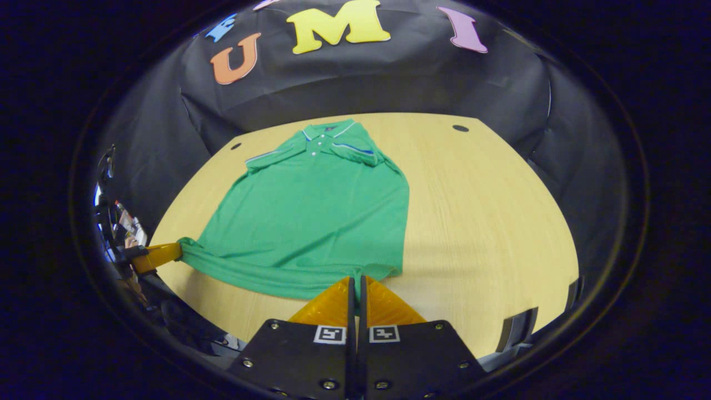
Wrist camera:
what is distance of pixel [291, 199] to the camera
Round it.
30 cm.
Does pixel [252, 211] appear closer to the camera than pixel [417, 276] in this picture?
No.
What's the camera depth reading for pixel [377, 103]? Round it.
55 cm.
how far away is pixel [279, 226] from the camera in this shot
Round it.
26 cm.
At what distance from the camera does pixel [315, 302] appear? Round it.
10 cm.
